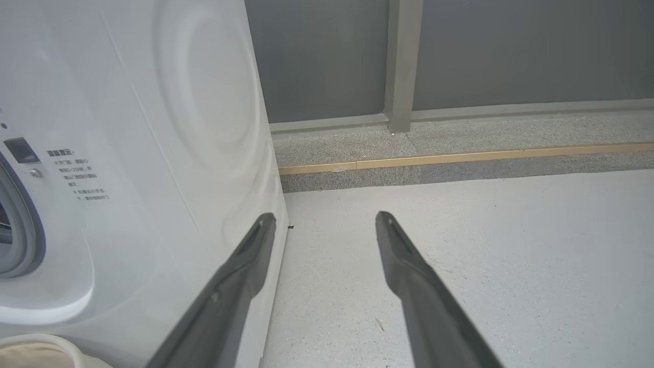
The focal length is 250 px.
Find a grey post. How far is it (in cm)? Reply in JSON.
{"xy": [405, 42], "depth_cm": 86.6}
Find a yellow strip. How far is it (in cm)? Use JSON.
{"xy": [375, 165], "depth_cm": 89.7}
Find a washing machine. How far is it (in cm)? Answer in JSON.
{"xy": [139, 175], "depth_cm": 21.0}
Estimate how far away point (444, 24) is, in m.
0.89
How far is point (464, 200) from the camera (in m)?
0.83
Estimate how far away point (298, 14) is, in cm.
85.6
